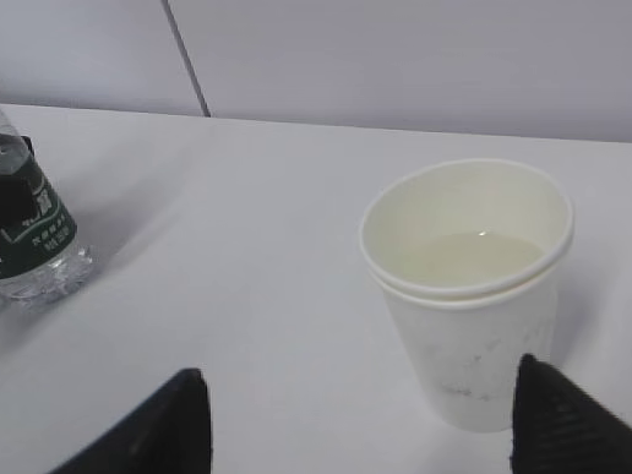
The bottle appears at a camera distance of 34.0 cm.
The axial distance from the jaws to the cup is 6.4 cm.
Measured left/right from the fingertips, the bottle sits 18.6 cm left.
